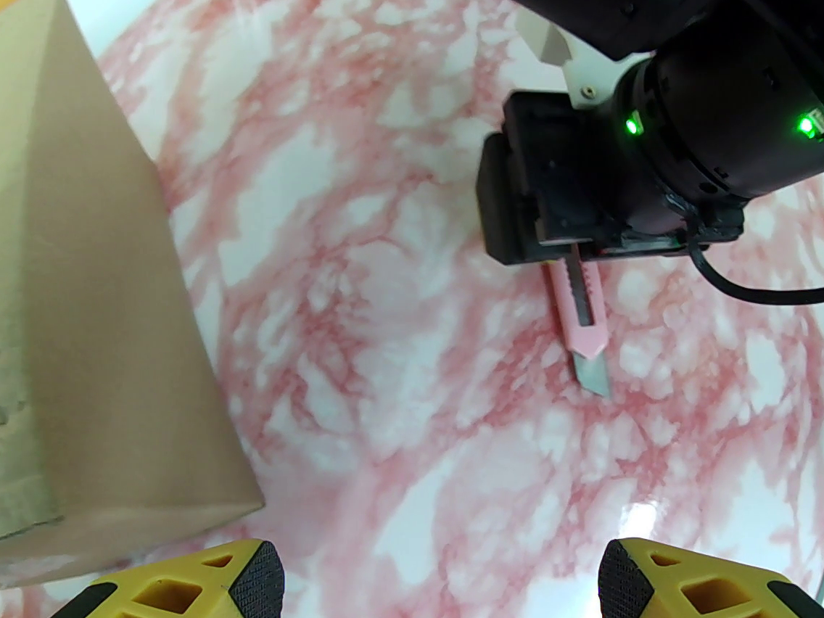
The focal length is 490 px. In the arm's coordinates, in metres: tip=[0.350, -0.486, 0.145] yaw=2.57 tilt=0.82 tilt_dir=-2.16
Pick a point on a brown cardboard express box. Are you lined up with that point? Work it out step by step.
Brown cardboard express box: pixel (114, 453)
Going straight down, the gripper lands at: (410, 519)
Error right in the picture ≈ -0.072 m
Error up in the picture ≈ 0.016 m
Picture right, in the arm's axes = (cos(yaw), sin(yaw)) = (cos(2.57), sin(2.57)) = (-0.841, 0.541)
Picture up, in the arm's axes = (-sin(yaw), cos(yaw)) = (-0.541, -0.841)
Move = error right × picture right + error up × picture up = -0.072 × (-0.841, 0.541) + 0.016 × (-0.541, -0.841) = (0.052, -0.052) m
Target = tip + move = (0.350, -0.486) + (0.052, -0.052) = (0.402, -0.538) m
Length of the move = √(0.052² + (-0.052)²) = 0.074 m
Lined up (within 0.02 m)? 0.074 ≥ 0.02, so no
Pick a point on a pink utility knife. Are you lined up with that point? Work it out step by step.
Pink utility knife: pixel (576, 281)
Going straight down, the gripper lands at: (410, 519)
Error right in the picture ≈ 0.085 m
Error up in the picture ≈ 0.115 m
Picture right, in the arm's axes = (cos(yaw), sin(yaw)) = (cos(2.57), sin(2.57)) = (-0.841, 0.541)
Picture up, in the arm's axes = (-sin(yaw), cos(yaw)) = (-0.541, -0.841)
Move = error right × picture right + error up × picture up = 0.085 × (-0.841, 0.541) + 0.115 × (-0.541, -0.841) = (-0.134, -0.051) m
Target = tip + move = (0.350, -0.486) + (-0.134, -0.051) = (0.216, -0.537) m
Length of the move = √((-0.134)² + (-0.051)²) = 0.143 m
Lined up (within 0.02 m)? 0.143 ≥ 0.02, so no
